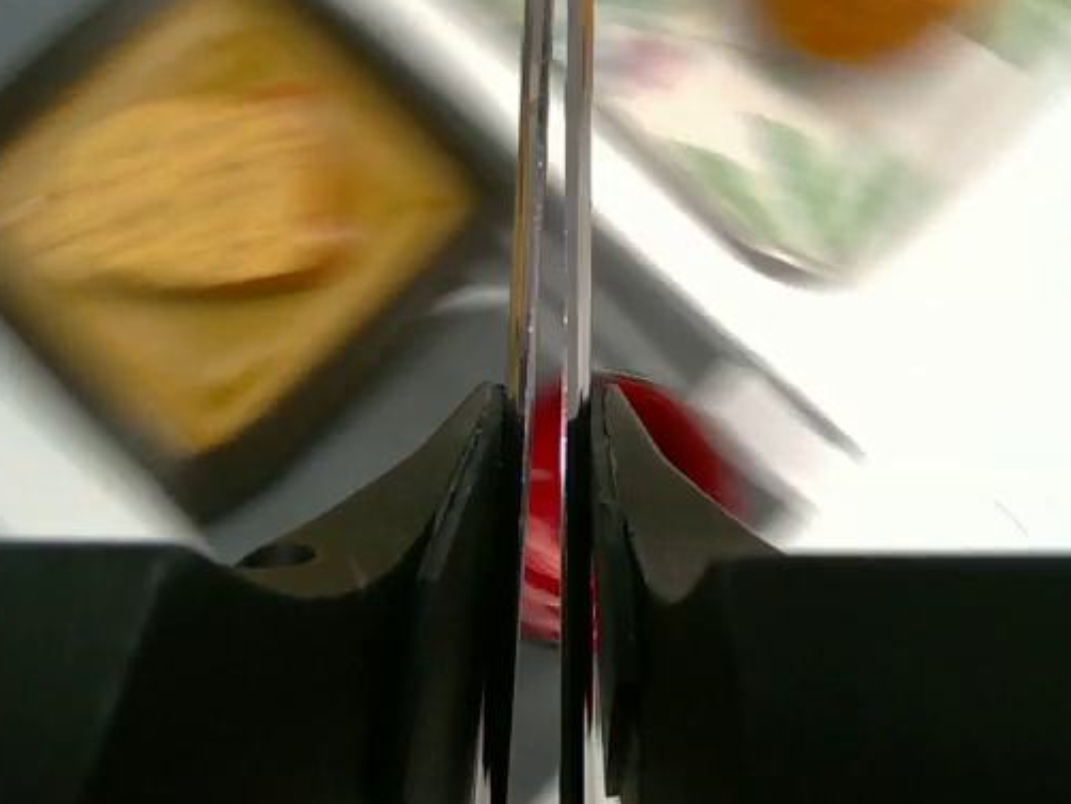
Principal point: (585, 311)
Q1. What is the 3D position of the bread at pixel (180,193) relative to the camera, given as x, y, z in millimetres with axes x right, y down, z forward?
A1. (-174, -51, 357)

